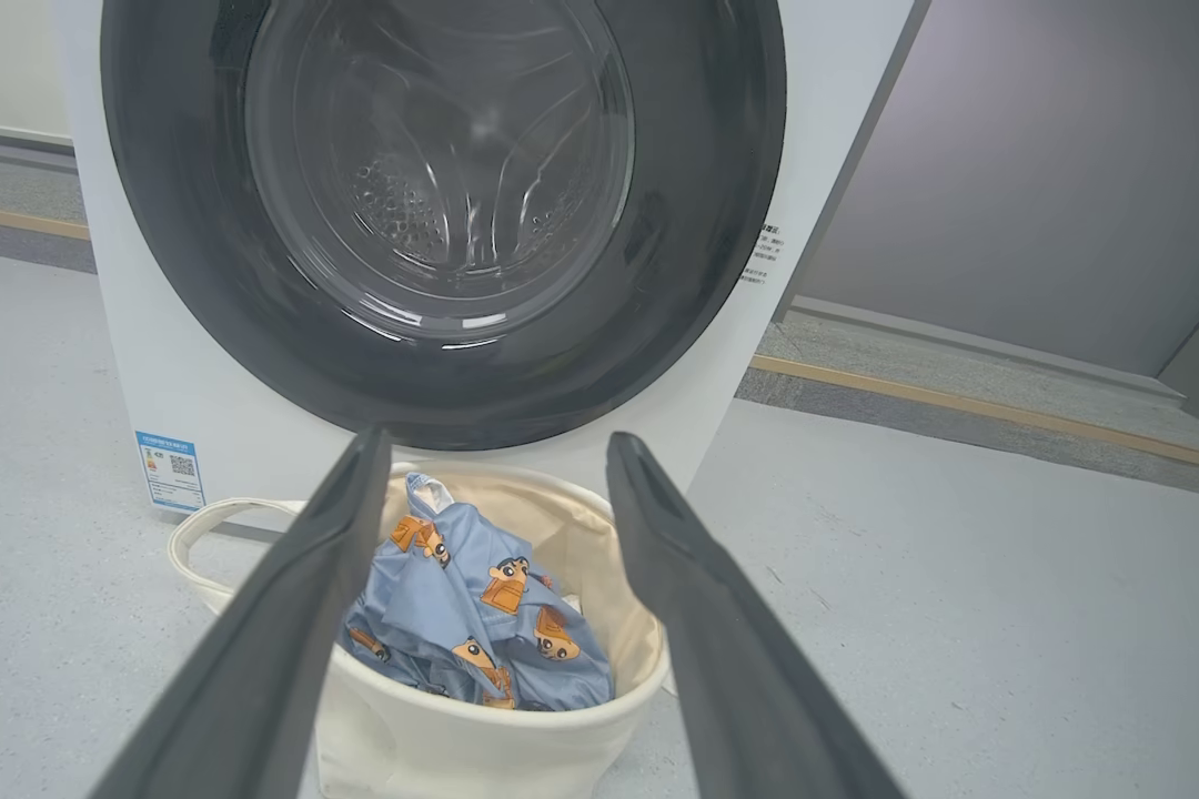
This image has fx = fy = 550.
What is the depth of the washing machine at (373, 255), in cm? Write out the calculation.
Real size ≈ 62.0 cm
Edge pixels: (96, 255), (802, 255)
Apparent size = 802 − 96 = 706 px
Depth = focal length × real size / apparent size = 550 × 62.0 / 706 = 48.3 cm
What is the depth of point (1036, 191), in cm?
120.3
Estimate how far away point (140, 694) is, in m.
0.51
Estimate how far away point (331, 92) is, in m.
0.43
